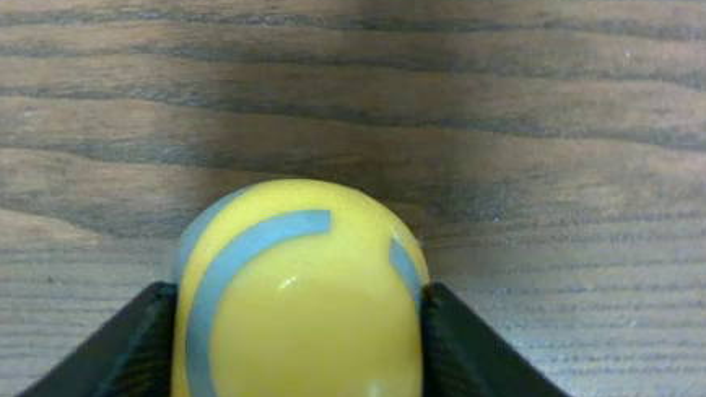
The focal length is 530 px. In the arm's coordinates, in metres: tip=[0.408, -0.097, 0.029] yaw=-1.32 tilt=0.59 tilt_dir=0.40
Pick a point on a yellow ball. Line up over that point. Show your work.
Yellow ball: at (305, 274)
Where the gripper would land: (284, 314)
Offset right in the picture ≈ 0.004 m
Offset up in the picture ≈ 0.009 m
Picture right, in the arm's axes = (cos(yaw), sin(yaw)) = (cos(-1.32), sin(-1.32)) = (0.248, -0.969)
Picture up, in the arm's axes = (-sin(yaw), cos(yaw)) = (0.969, 0.248)
Move = offset right × picture right + offset up × picture up = 0.004 × (0.248, -0.969) + 0.009 × (0.969, 0.248) = (0.010, -0.002) m
Goal = tip + move = (0.408, -0.097) + (0.010, -0.002) = (0.418, -0.099) m
Length of the move = √(0.010² + (-0.002)²) = 0.010 m
Lined up before the move (within 0.02 m)? 0.010 < 0.02, so yes
